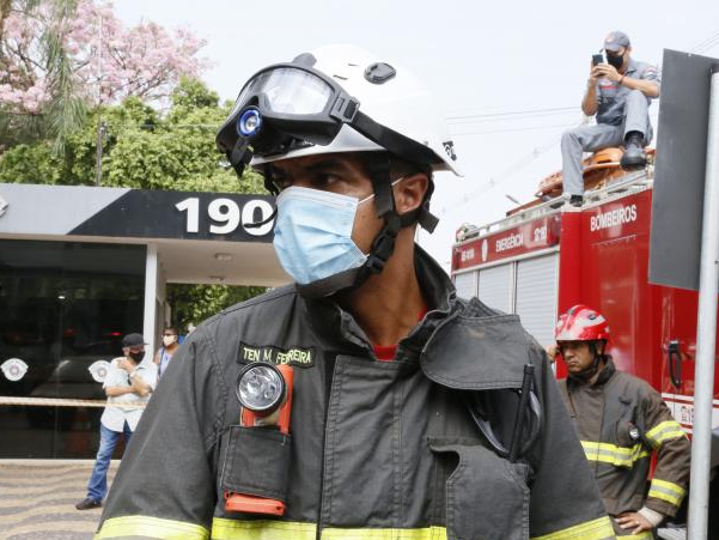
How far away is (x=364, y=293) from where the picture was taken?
2.15 metres

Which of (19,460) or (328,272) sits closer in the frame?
(328,272)

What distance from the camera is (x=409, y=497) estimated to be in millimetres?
1844

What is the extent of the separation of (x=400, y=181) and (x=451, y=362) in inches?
17.8

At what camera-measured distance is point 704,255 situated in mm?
3346

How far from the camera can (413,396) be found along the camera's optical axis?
193cm

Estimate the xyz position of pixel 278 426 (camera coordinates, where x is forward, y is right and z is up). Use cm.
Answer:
(180, -15, -29)

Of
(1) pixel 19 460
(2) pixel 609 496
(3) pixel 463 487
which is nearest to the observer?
(3) pixel 463 487

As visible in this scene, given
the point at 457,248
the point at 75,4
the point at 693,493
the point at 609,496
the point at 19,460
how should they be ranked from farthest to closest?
the point at 75,4 → the point at 19,460 → the point at 457,248 → the point at 609,496 → the point at 693,493

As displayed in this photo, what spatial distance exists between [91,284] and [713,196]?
11586 mm

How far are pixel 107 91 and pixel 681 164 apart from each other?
96.5ft

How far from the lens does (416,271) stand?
228cm

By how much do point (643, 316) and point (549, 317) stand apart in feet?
4.72

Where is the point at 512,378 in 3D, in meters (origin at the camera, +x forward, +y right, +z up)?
(1.95, 0.31, -0.22)

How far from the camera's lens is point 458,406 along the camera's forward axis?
196 centimetres

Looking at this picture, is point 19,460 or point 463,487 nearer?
point 463,487

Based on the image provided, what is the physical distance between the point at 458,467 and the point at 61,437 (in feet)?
41.8

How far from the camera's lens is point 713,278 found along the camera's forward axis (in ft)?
10.9

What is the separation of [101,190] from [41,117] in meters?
15.1

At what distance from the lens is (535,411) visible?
198cm

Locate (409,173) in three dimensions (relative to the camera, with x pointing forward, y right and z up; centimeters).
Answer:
(219, 11, 22)

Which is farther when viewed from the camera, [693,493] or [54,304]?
[54,304]

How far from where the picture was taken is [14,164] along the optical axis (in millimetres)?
27403
